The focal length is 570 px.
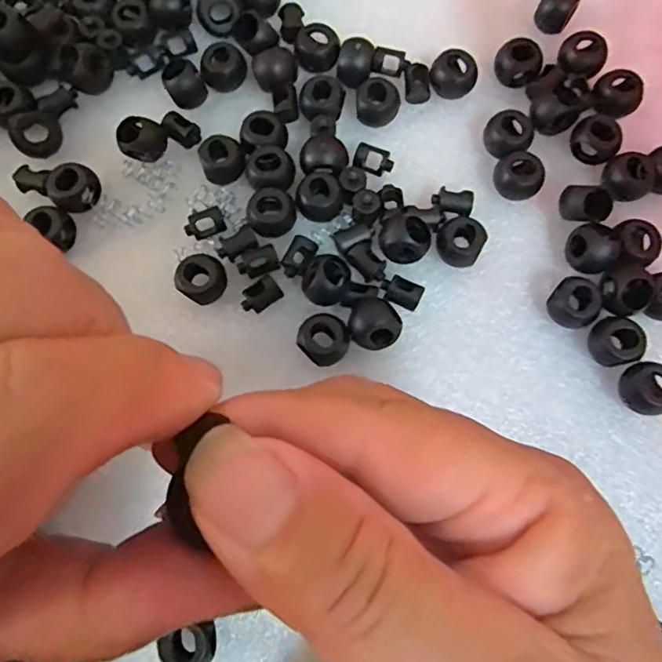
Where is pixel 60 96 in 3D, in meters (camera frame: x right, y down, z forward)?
(-0.106, -0.092, 0.225)

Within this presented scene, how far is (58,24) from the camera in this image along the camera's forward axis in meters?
0.220

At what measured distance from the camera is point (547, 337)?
20.6 centimetres

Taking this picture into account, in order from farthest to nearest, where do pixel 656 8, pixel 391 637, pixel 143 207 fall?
1. pixel 656 8
2. pixel 143 207
3. pixel 391 637

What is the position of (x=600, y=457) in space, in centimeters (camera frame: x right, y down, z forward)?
(9.2, 4.3, 19.6)

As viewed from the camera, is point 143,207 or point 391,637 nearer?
point 391,637

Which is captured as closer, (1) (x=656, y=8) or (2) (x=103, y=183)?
(2) (x=103, y=183)

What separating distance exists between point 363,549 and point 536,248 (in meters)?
0.160

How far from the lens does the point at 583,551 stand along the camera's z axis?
0.097 metres

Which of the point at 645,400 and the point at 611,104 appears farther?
the point at 611,104

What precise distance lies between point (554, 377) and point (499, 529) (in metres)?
0.117

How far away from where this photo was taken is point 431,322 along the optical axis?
208 millimetres

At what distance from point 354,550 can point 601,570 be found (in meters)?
0.044

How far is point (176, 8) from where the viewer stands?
0.746 feet

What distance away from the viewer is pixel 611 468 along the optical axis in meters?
0.195

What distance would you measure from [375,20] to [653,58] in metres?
0.116

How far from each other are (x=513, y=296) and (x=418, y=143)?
2.80 inches

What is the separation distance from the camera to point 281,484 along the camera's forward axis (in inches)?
3.67

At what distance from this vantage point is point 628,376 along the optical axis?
0.639 feet

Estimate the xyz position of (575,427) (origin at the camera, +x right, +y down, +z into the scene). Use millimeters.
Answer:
(85, 34, 199)

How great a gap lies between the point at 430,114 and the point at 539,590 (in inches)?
7.38

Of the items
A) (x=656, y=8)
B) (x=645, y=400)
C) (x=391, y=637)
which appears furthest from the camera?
(x=656, y=8)

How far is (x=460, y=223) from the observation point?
0.203 meters
